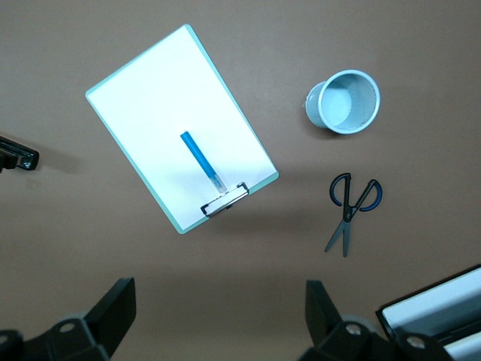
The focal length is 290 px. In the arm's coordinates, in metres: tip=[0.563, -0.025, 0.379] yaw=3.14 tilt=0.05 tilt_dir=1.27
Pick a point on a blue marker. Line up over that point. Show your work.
Blue marker: pixel (186, 137)
Spot straight below the gripper: (237, 181)
Gap right in the picture ≈ -0.088 m
Gap up in the picture ≈ 0.082 m
Picture right, in the arm's axes = (cos(yaw), sin(yaw)) = (cos(3.14), sin(3.14)) = (-1.000, 0.002)
Picture up, in the arm's axes = (-sin(yaw), cos(yaw)) = (-0.002, -1.000)
Move = gap right * picture right + gap up * picture up = -0.088 * (-1.000, 0.002) + 0.082 * (-0.002, -1.000) = (0.088, -0.082) m
New position = tip + move = (0.563, -0.025) + (0.088, -0.082) = (0.651, -0.107) m
Distance to move = sqrt(0.088^2 + (-0.082)^2) = 0.120 m
Lined up already (within 0.02 m)? 0.120 >= 0.02, so no
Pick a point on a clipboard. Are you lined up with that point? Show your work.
Clipboard: pixel (169, 93)
Spot straight below the gripper: (237, 181)
Gap right in the picture ≈ -0.117 m
Gap up in the picture ≈ 0.159 m
Picture right, in the arm's axes = (cos(yaw), sin(yaw)) = (cos(3.14), sin(3.14)) = (-1.000, 0.002)
Picture up, in the arm's axes = (-sin(yaw), cos(yaw)) = (-0.002, -1.000)
Move = gap right * picture right + gap up * picture up = -0.117 * (-1.000, 0.002) + 0.159 * (-0.002, -1.000) = (0.117, -0.159) m
New position = tip + move = (0.563, -0.025) + (0.117, -0.159) = (0.680, -0.184) m
Distance to move = sqrt(0.117^2 + (-0.159)^2) = 0.197 m
Lined up (within 0.02 m)? 0.197 >= 0.02, so no
